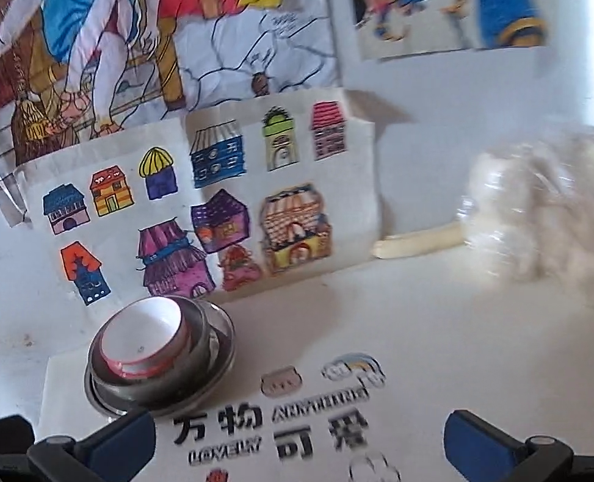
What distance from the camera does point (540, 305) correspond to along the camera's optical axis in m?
0.433

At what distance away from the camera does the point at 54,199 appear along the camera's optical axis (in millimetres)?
420

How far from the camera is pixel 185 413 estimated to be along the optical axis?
1.316ft

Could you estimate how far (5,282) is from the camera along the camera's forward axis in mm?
448

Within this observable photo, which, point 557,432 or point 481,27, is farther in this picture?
point 481,27

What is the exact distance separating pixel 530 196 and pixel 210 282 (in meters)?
0.367

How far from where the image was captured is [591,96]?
0.509m

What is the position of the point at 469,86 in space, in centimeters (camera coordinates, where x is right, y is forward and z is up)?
(19.6, 47.6, 18.3)

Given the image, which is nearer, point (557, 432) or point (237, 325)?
point (557, 432)

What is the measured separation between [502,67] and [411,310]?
0.309 metres

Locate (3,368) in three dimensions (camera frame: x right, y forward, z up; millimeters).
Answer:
(-399, 501, -159)

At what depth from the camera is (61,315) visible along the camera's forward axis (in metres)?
0.488

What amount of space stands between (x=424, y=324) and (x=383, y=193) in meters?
0.162

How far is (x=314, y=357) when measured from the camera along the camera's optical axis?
0.437 m

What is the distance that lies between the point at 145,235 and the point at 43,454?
41.8cm

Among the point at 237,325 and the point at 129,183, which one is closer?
the point at 129,183

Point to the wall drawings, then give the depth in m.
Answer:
(148, 2), 0.357 m

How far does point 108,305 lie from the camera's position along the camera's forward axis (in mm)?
501
